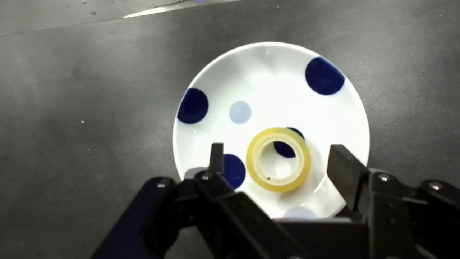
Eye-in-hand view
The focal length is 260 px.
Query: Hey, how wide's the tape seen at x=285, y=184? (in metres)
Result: about 0.047 metres
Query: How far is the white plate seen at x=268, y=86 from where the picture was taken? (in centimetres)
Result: about 20.6 centimetres
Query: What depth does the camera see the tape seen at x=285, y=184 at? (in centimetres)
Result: about 19.0 centimetres
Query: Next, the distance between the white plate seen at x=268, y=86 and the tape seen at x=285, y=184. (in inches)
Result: about 3.0 inches
